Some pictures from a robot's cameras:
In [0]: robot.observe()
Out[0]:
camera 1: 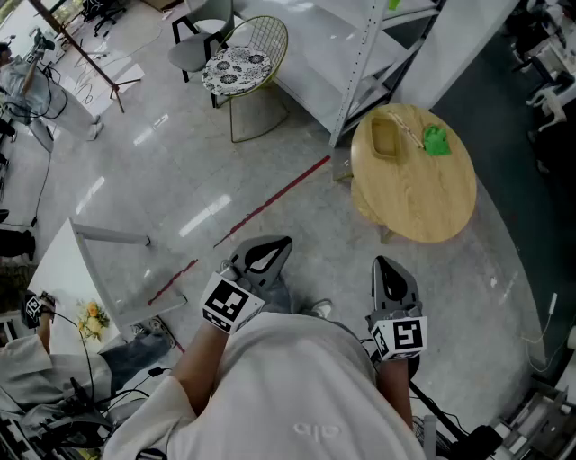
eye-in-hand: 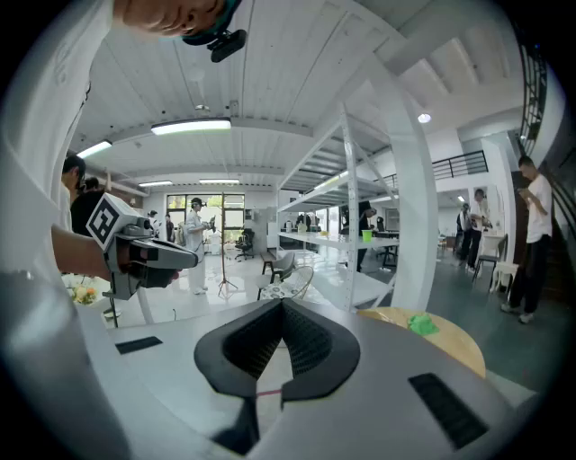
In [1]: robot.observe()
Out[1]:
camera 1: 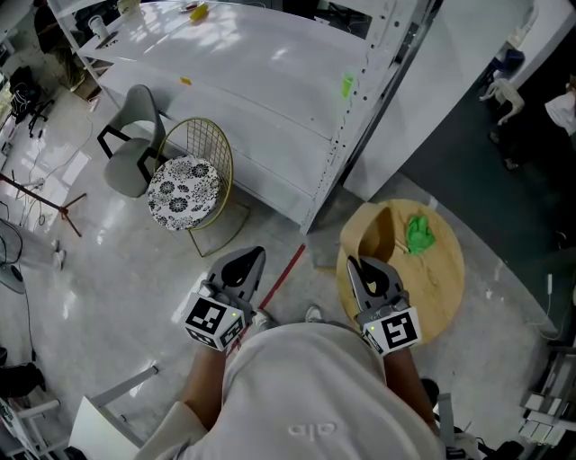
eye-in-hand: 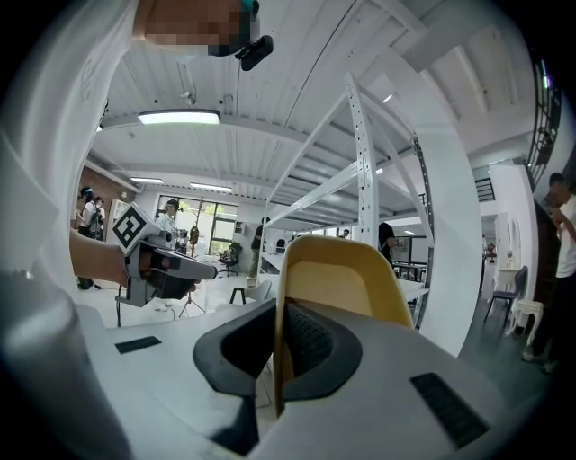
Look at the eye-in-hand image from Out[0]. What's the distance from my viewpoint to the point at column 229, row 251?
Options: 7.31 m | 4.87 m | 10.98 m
4.87 m

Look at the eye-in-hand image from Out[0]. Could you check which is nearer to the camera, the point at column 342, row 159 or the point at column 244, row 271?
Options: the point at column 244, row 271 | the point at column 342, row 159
the point at column 342, row 159

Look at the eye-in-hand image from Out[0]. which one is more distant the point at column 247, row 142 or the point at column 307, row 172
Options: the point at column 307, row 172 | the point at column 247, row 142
the point at column 247, row 142

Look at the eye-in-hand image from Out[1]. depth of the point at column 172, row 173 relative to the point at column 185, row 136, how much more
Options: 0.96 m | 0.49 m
0.96 m

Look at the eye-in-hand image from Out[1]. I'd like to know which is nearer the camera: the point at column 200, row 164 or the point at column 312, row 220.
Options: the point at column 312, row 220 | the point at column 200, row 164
the point at column 312, row 220

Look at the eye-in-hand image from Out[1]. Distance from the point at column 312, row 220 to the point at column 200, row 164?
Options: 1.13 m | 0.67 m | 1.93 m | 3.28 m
3.28 m

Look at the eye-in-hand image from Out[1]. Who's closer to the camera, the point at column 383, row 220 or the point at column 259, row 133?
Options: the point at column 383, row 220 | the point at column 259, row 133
the point at column 383, row 220

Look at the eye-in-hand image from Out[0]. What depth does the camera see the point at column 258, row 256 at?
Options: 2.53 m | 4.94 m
4.94 m

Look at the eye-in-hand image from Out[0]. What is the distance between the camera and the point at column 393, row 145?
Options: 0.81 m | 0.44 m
0.81 m

